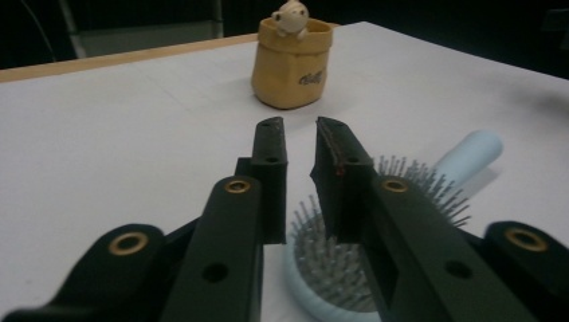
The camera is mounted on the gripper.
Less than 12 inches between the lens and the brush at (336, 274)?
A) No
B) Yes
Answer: B
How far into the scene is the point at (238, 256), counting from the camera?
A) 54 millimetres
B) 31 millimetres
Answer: A
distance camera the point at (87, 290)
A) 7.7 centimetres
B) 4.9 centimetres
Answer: B
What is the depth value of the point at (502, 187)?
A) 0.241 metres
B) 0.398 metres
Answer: A
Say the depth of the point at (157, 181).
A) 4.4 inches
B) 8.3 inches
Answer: B
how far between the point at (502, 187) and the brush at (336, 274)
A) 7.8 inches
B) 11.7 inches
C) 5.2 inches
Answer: A
